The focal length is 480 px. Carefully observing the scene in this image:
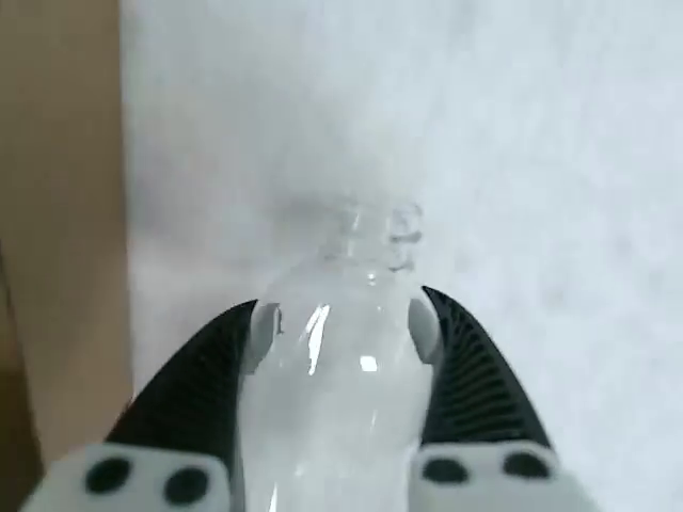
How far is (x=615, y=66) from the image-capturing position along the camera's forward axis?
0.386 ft

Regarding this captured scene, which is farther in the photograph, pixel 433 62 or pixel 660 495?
pixel 660 495

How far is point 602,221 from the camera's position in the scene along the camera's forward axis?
132mm

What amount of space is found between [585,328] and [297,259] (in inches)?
3.47

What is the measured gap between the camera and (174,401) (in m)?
0.09

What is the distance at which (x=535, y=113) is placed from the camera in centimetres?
12.2

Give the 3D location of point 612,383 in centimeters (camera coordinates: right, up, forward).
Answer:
(8.2, -4.0, 15.1)

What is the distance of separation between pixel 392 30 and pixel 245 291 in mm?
80

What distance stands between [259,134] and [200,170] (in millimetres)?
19

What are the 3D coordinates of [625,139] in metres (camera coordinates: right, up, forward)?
(0.071, 0.030, 0.124)

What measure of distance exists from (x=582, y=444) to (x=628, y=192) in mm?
85

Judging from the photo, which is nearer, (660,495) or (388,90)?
(388,90)

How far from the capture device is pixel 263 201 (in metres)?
0.13

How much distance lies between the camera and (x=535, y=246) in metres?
0.14

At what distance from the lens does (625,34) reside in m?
0.12

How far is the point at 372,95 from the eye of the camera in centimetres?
12.0
